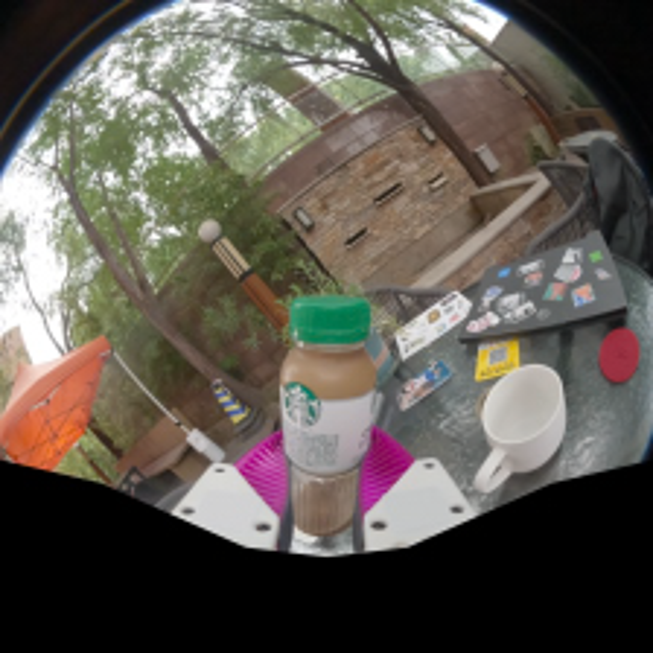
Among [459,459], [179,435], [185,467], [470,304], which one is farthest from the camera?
[179,435]

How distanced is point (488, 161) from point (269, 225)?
3.419 metres

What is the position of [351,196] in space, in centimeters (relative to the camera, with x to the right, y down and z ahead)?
(32.2, -168.1, 304.2)

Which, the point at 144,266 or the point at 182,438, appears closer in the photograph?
the point at 144,266

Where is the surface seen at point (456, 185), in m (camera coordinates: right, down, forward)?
(1.828, -1.976, 2.858)

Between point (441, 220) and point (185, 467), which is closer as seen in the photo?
point (185, 467)

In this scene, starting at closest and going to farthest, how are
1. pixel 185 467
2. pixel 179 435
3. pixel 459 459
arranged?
1. pixel 459 459
2. pixel 185 467
3. pixel 179 435

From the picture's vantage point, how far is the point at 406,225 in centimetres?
312.2

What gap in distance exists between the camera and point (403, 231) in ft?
10.326

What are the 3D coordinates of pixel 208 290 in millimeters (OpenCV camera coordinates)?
(-1389, -411, 2758)

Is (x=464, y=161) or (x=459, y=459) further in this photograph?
(x=464, y=161)

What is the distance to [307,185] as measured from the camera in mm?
3068

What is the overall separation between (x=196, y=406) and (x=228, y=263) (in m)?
2.222

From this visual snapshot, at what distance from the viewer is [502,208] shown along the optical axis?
7.571 feet

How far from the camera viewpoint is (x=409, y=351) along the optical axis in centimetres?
55.3

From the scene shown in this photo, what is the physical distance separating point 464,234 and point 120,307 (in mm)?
4996

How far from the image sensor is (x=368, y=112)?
2.727 m

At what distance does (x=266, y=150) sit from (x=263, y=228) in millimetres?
1543

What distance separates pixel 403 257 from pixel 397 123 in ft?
6.935

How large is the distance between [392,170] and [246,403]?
3.641 metres

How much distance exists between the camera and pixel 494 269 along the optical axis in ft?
1.627

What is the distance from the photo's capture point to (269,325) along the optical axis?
261.9 centimetres

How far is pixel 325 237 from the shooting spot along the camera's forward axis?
3.234 metres
